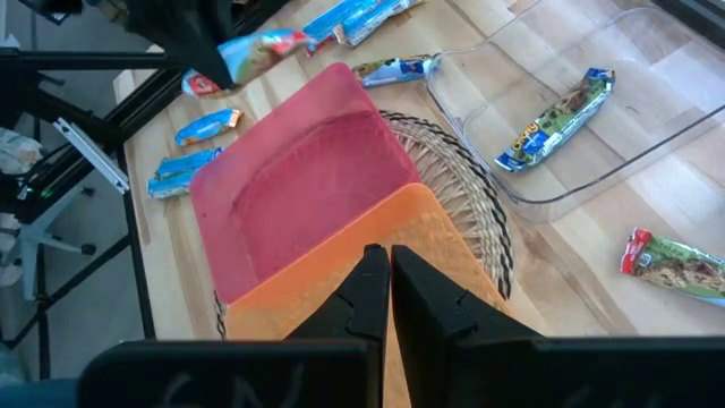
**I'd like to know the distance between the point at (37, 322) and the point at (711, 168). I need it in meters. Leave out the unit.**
2.767

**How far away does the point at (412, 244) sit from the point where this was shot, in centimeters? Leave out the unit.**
39.6

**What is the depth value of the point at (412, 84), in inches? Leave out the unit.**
18.2

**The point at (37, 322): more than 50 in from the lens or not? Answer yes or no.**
yes

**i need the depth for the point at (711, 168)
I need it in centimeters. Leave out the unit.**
31.2

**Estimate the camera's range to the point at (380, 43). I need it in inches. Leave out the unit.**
19.9

